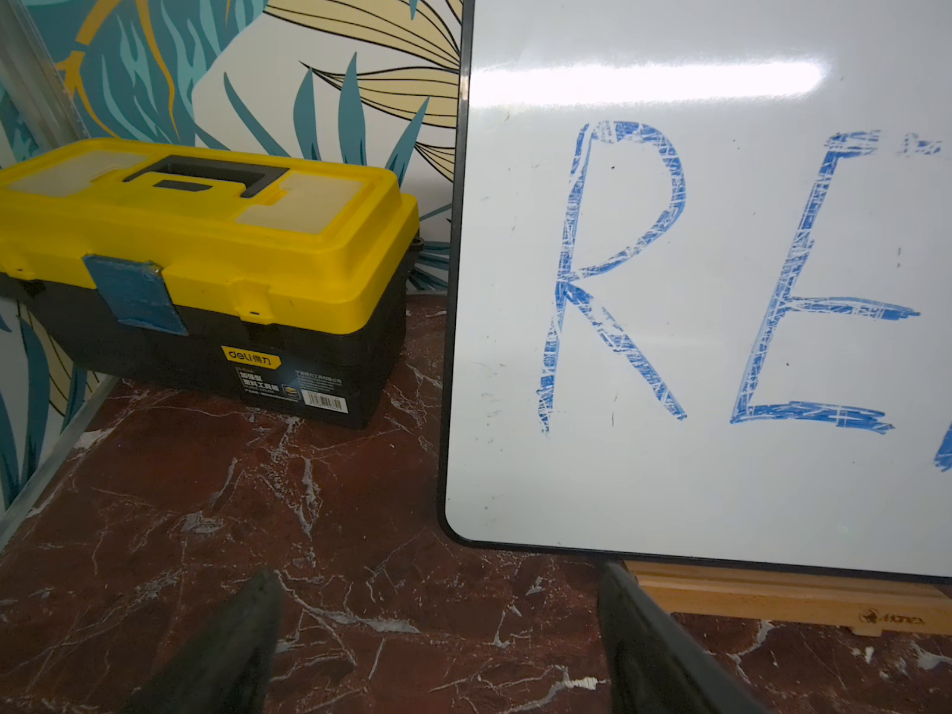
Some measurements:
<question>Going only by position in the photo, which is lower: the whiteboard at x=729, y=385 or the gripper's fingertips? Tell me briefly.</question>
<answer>The gripper's fingertips are lower in the photo.</answer>
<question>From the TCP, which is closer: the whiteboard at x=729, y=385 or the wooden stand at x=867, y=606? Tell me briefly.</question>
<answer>Closest is the whiteboard.</answer>
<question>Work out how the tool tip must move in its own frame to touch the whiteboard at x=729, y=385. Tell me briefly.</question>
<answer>You'd move 16.9 cm right, 3.1 cm down and 13.6 cm forward.</answer>
